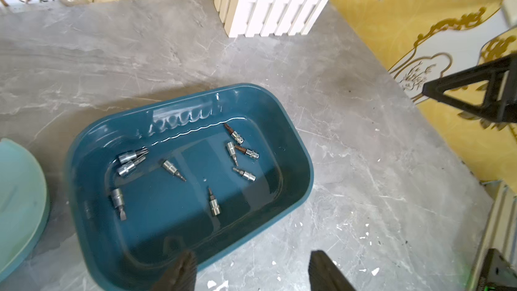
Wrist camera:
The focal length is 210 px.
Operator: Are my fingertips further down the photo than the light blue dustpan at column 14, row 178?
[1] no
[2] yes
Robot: 2
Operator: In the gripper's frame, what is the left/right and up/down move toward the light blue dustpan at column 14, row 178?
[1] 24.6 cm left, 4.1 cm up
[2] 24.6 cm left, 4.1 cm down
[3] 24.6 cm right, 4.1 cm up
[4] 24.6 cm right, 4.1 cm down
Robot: 2
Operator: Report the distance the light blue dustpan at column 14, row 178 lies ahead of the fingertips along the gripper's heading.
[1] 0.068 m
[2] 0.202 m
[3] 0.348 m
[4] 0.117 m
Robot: 4
